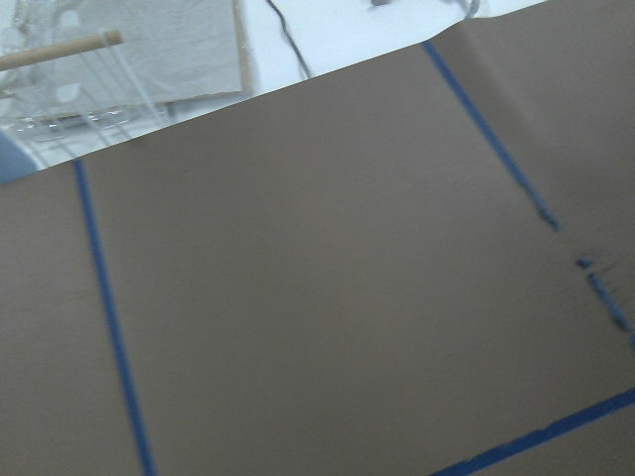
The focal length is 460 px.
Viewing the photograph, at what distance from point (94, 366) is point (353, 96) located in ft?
1.18

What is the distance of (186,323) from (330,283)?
0.431ft

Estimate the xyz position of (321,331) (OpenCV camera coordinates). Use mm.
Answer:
(3, 78, 393)

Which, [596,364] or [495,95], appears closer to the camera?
[596,364]

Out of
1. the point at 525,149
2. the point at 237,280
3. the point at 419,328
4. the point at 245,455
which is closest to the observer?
the point at 245,455

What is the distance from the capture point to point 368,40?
2.153 ft

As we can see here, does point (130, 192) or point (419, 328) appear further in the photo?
point (130, 192)

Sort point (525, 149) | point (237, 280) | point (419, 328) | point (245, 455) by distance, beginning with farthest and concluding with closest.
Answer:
point (525, 149) → point (237, 280) → point (419, 328) → point (245, 455)

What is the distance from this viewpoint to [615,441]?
1.137 feet

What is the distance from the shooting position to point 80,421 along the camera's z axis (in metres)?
0.38

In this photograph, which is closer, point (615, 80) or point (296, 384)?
point (296, 384)

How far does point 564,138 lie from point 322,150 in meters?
0.24

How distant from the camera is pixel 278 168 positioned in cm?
45.8

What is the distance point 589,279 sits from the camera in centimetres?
39.7

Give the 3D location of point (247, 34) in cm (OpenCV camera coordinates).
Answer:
(-10.3, -30.1, 67.3)

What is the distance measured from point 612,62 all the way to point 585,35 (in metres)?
0.04

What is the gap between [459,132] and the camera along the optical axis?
463 millimetres

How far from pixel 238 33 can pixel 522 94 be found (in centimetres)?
40.1

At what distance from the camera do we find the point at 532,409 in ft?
1.18

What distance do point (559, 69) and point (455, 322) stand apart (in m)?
0.30

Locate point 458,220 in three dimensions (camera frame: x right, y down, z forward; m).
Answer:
(0.130, -0.018, 0.425)

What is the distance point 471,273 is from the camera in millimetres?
405

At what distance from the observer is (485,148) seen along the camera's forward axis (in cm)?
45.4
